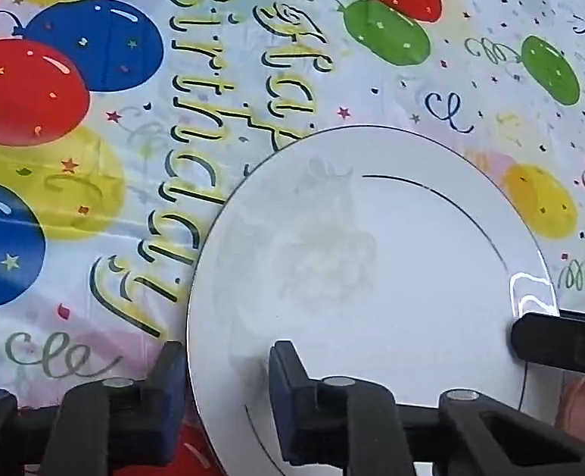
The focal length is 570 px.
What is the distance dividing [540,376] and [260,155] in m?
0.144

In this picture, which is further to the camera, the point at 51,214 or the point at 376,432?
the point at 51,214

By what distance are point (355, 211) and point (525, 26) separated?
0.184 meters

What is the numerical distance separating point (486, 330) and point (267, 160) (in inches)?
4.25

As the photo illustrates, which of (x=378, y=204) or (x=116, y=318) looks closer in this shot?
(x=116, y=318)

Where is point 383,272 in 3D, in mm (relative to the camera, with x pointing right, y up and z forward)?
(33, -13, 206)

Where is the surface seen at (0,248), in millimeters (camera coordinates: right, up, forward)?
(-88, -4, 156)

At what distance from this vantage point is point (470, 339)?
0.687ft

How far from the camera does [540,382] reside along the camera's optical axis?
21.2 centimetres

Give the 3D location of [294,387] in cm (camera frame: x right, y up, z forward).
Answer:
(0.1, -3.1, 11.6)

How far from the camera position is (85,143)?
0.176 meters

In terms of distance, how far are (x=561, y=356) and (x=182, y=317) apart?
0.140 meters

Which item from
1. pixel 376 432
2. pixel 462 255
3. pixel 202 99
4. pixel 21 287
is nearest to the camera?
pixel 376 432

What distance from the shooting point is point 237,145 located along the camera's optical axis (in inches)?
7.80

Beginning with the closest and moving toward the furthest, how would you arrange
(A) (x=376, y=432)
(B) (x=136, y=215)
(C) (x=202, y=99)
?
(A) (x=376, y=432) → (B) (x=136, y=215) → (C) (x=202, y=99)

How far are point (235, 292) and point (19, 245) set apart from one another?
7.0cm

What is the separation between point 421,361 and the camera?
19.9 cm

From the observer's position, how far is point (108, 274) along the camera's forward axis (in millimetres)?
168

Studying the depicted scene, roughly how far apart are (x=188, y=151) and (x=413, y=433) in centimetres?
12.6

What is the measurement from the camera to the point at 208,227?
0.185m

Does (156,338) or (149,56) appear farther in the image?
(149,56)

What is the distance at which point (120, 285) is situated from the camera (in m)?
0.168

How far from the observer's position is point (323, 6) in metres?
0.236
